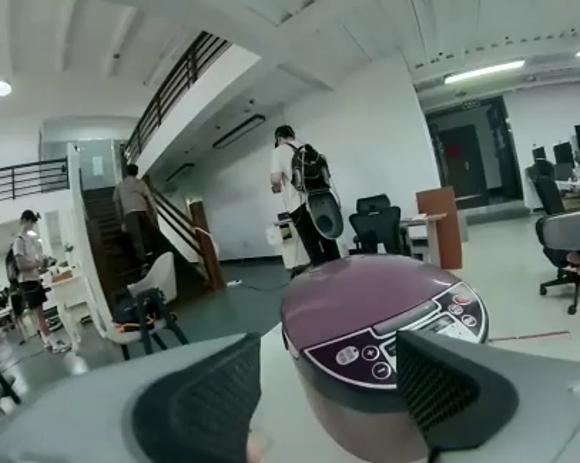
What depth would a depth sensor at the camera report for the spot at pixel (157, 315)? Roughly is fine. 1.1 m
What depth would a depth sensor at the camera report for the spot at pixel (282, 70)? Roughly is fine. 2.3 m
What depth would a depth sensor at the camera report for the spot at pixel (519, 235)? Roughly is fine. 2.2 m
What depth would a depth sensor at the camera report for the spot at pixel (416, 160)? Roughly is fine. 2.3 m
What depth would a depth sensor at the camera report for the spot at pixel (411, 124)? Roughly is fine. 2.2 m
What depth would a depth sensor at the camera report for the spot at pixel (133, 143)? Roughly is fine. 4.6 m
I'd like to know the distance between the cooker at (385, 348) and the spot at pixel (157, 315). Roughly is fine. 1.3 m
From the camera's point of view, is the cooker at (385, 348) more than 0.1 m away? Yes
